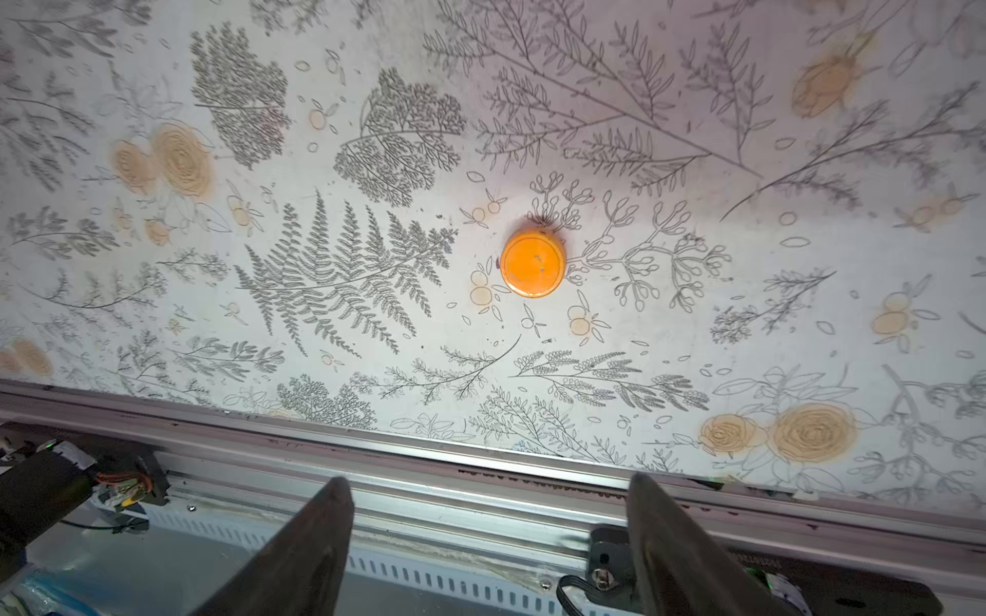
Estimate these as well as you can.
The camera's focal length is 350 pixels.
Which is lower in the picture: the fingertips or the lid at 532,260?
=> The fingertips are lower in the picture.
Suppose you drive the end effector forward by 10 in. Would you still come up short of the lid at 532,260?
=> no
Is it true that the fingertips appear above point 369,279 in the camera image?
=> No.
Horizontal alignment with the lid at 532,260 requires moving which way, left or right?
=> It's right for the lid at 532,260.
